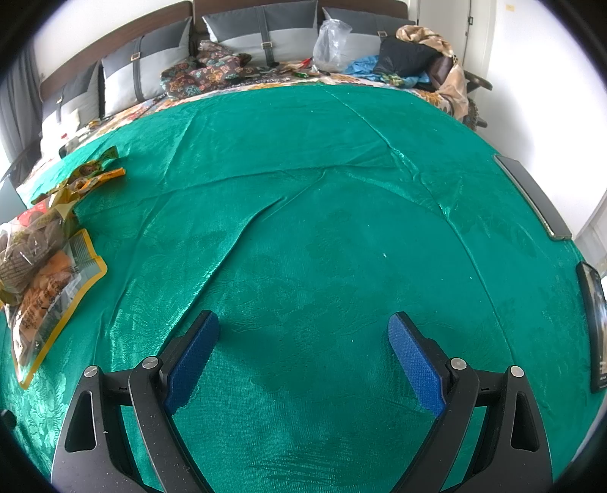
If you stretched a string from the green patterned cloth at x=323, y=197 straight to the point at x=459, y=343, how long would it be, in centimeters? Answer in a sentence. The 3D distance between the green patterned cloth at x=323, y=197 and the point at x=459, y=343 comes to 14.1 cm.
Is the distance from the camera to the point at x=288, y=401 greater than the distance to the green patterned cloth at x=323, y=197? no
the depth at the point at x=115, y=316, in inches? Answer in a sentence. Along the camera's viewing axis, the point at x=115, y=316 is 4.6 in out.
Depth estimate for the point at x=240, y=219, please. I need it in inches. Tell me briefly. The point at x=240, y=219 is at a depth of 6.5 in.
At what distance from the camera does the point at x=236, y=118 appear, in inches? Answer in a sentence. The point at x=236, y=118 appears at a camera distance of 11.5 in.
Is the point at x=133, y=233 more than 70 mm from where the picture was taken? yes
